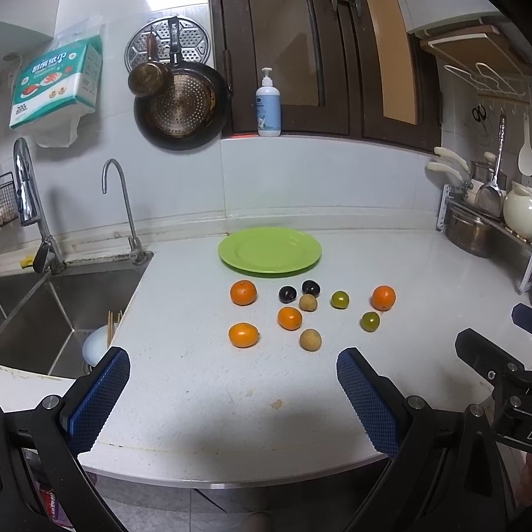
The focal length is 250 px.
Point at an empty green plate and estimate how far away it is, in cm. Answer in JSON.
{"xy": [270, 250], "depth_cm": 54.3}
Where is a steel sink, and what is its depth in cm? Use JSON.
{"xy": [28, 315], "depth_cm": 47.3}
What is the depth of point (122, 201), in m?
0.598
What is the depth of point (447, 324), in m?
0.297
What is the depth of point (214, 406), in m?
0.243
